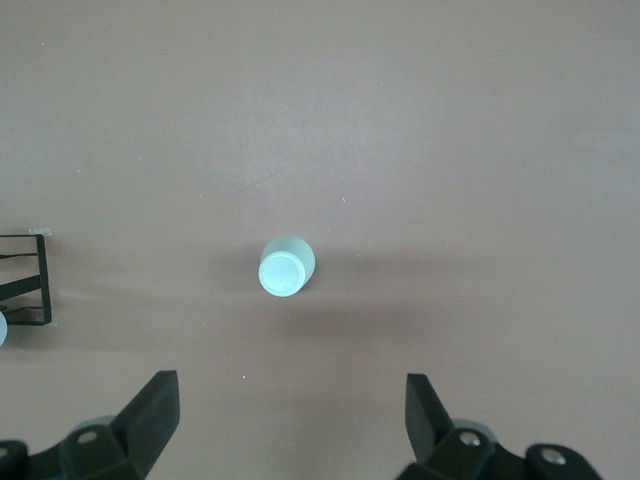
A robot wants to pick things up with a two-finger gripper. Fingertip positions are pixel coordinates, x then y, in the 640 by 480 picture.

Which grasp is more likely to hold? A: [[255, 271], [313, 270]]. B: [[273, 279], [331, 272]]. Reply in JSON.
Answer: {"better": "A", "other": "finger_hits_object"}

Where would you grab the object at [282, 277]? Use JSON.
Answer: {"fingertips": [[258, 252], [313, 280]]}

